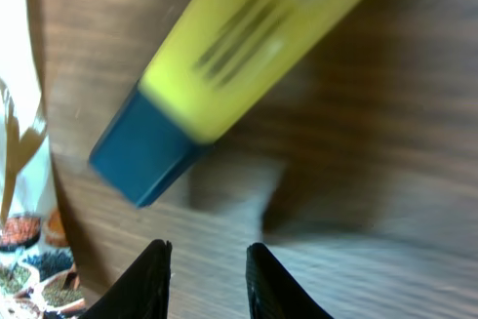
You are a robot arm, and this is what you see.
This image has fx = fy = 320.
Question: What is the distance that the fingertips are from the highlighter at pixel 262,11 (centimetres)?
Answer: 7.0

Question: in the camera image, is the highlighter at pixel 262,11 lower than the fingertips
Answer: no

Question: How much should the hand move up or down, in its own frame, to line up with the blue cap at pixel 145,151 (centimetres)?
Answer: up by 3.5

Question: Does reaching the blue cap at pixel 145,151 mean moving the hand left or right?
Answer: left

